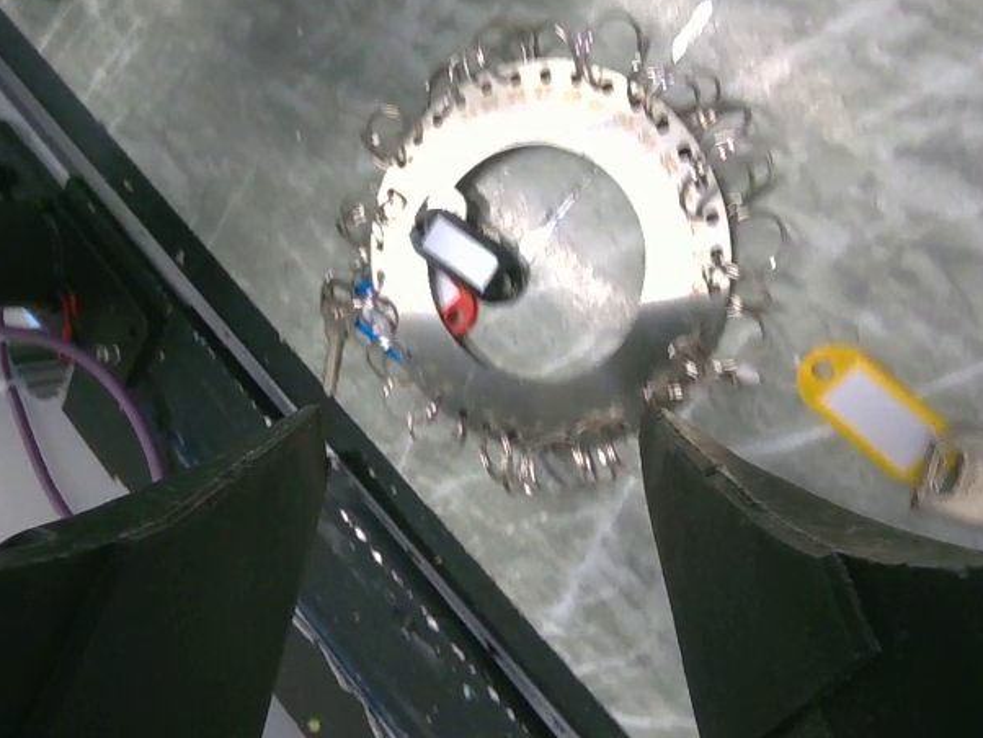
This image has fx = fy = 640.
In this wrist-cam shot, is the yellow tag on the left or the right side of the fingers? right
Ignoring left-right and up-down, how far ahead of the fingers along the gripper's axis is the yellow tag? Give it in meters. 0.025
